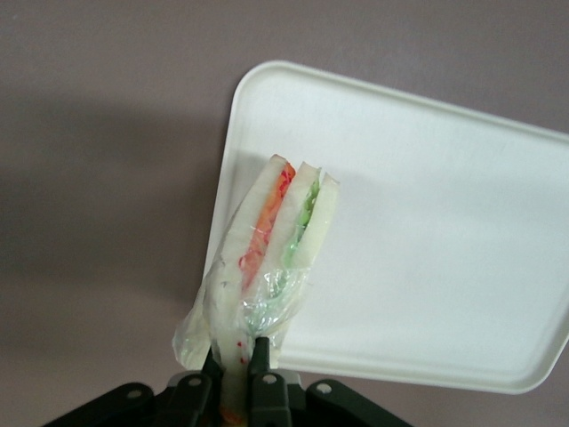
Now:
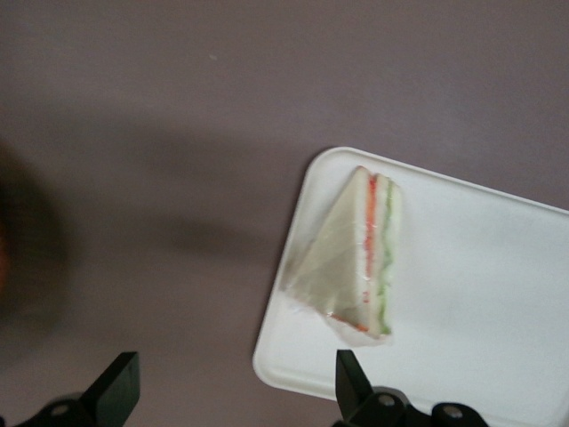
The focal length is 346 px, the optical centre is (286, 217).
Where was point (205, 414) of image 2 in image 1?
hidden
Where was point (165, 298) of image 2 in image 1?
[80, 270]
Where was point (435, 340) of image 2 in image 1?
[402, 291]
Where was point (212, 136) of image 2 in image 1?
[108, 58]
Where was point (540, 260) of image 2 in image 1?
[513, 190]
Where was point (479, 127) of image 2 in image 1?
[440, 31]
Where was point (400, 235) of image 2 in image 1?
[354, 171]
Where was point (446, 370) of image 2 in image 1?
[417, 323]
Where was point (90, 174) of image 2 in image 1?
out of view
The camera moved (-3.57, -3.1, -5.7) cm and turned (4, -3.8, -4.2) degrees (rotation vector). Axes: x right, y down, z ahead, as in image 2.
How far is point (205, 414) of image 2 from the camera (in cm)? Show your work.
Same point in image 1: hidden, so can't triangulate
Depth ≈ 39.8 cm
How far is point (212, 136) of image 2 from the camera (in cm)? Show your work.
Same point in image 1: (108, 58)
Lens distortion: small
Without the rotation = (108, 58) rotated by (-4, 3.8, 4.2) degrees = (151, 80)
Shift in x = 151 − 212 = -61 px
Pixels from centre = 151 − 286 = -135 px
Depth = (focal length × move right − pixels from centre × move ahead) / shift = (346 × (-3.57) − (-135) × (-5.7)) / (-61) = (-1235.22 − 769.5) / (-61) = -2004.72 / (-61) = 32.9 cm
